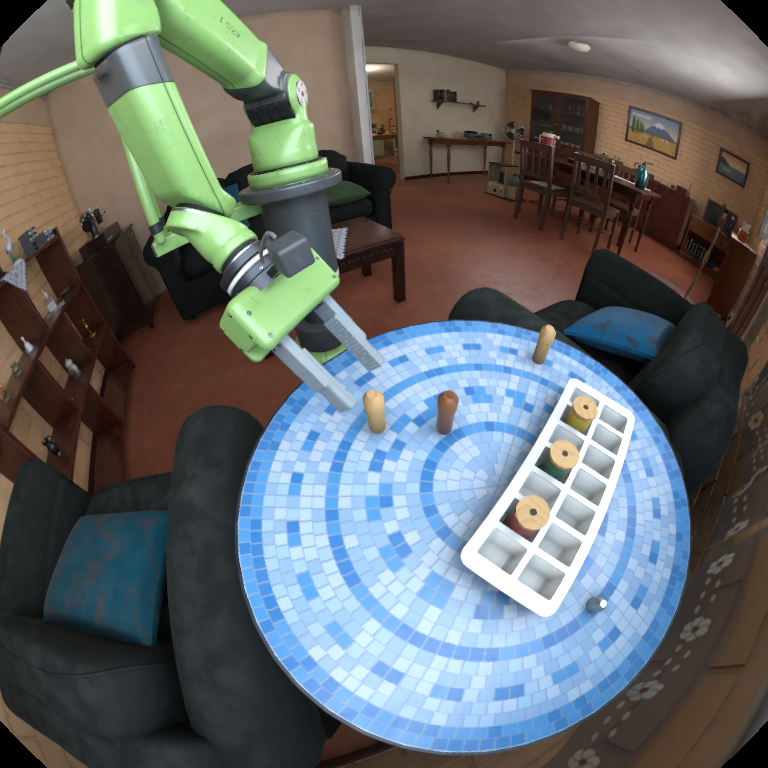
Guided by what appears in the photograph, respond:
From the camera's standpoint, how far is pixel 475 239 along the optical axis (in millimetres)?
2404

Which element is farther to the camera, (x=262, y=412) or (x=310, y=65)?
(x=310, y=65)

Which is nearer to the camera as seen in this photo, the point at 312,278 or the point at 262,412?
the point at 312,278

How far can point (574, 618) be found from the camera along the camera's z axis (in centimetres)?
19.0

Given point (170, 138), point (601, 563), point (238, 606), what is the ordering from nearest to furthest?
1. point (170, 138)
2. point (601, 563)
3. point (238, 606)

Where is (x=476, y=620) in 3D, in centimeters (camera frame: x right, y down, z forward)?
(8.2, 21.0, 20.8)

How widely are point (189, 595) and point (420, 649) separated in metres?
0.304

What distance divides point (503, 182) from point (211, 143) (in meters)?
3.587

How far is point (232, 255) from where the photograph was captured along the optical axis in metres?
0.226

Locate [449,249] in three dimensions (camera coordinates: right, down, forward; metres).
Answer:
(0.523, -1.075, 2.262)

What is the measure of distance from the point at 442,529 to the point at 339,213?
2.142 m

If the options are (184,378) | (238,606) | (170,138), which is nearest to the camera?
(170,138)

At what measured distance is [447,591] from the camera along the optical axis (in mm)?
230

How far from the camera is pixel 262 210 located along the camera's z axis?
41.1cm

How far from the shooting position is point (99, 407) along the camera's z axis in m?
1.072

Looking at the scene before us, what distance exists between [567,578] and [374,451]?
238 mm

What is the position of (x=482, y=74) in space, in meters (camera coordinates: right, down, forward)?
(1.741, -5.472, 3.252)

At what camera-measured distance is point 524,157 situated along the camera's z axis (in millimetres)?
2285

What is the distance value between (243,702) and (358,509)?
30.6 cm

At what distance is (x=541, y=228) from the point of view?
2598mm

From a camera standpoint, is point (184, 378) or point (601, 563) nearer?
point (601, 563)

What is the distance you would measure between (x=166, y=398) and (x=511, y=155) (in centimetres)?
669.6

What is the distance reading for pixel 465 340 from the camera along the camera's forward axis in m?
0.447
